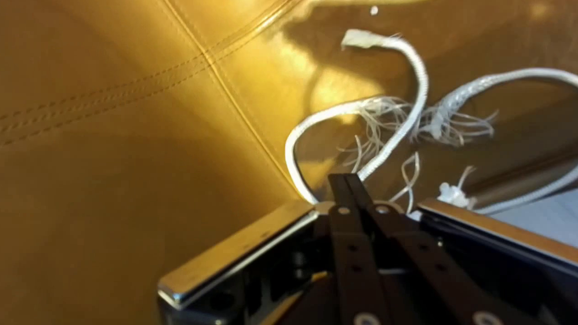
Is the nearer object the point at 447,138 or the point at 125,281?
the point at 125,281

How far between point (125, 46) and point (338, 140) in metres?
0.179

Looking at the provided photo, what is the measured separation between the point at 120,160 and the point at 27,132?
0.047 meters

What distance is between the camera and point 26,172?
0.535ft

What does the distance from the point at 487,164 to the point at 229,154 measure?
205 mm

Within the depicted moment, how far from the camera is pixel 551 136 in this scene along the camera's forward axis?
24.7cm

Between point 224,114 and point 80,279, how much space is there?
0.166 meters

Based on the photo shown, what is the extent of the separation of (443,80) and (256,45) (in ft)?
0.496

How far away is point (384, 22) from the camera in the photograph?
25.4 cm

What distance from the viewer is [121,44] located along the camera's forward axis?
0.776 ft

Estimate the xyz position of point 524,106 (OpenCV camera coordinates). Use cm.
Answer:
(17.3, -4.1, 24.6)

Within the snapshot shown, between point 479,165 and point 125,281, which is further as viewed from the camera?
point 479,165

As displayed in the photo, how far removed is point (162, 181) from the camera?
0.709ft

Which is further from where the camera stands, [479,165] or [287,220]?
[479,165]

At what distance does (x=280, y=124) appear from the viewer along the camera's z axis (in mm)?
295

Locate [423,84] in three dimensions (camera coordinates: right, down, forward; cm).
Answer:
(10.5, -6.0, 25.9)

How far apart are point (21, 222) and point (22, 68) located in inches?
3.38

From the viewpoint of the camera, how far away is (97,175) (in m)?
0.187

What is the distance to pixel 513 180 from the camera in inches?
10.30

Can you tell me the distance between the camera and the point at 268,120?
11.65 inches

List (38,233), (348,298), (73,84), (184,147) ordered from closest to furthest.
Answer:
(348,298) < (38,233) < (73,84) < (184,147)

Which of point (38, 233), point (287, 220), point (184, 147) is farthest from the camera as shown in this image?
point (184, 147)

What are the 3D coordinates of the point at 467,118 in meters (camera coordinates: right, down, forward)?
(0.137, -0.034, 0.256)
